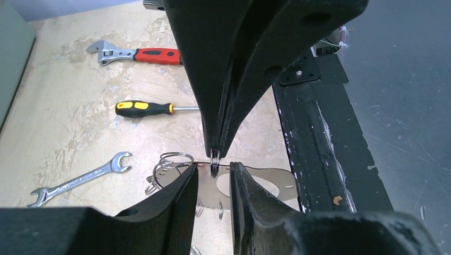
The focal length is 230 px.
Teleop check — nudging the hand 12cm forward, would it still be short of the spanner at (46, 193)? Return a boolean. false
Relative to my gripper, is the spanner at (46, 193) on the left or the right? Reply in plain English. To grasp the spanner at (46, 193), the jaws have to slide left.
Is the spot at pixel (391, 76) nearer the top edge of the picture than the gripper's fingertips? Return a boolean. True.
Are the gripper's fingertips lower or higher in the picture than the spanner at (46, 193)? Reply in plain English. The gripper's fingertips are higher in the picture.
